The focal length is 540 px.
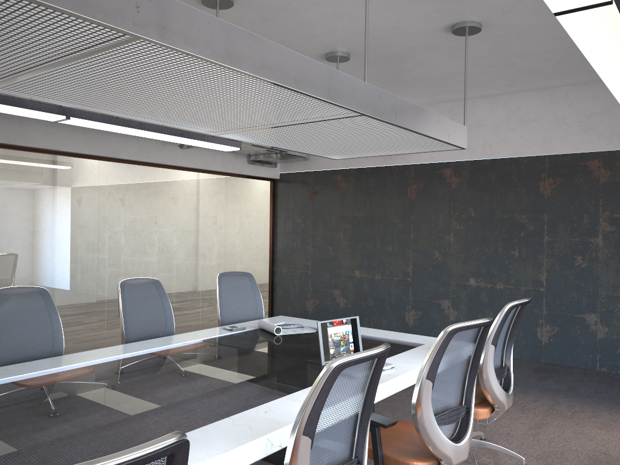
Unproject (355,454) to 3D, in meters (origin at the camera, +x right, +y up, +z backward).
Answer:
(0.18, -0.88, -2.14)

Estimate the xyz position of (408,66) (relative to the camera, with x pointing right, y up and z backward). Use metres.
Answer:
(1.07, 1.78, -5.79)

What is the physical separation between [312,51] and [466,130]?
176 cm

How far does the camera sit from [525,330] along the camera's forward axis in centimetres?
672

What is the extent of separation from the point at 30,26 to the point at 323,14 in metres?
2.87

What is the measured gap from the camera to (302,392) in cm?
274

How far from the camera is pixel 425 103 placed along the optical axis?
292 inches

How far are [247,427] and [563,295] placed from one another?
5.36 metres

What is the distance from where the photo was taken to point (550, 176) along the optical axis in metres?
6.55

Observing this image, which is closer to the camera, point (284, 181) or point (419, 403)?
point (419, 403)

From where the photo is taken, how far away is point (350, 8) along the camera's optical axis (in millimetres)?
4291

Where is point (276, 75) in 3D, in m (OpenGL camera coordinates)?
(-0.16, 0.77, -2.62)

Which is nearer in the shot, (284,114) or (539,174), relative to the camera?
(284,114)

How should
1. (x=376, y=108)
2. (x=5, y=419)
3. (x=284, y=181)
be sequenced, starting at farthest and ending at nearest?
(x=284, y=181) > (x=376, y=108) > (x=5, y=419)

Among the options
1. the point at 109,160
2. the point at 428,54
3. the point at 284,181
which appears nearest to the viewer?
the point at 428,54

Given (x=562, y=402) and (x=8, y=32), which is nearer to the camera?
(x=8, y=32)

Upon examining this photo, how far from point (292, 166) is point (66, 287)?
4104mm

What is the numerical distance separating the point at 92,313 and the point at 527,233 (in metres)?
5.47

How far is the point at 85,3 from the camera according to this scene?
1830mm

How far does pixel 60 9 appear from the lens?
177cm

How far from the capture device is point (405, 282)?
25.3 ft

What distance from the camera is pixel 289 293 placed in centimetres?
903

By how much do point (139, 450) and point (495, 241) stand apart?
654cm
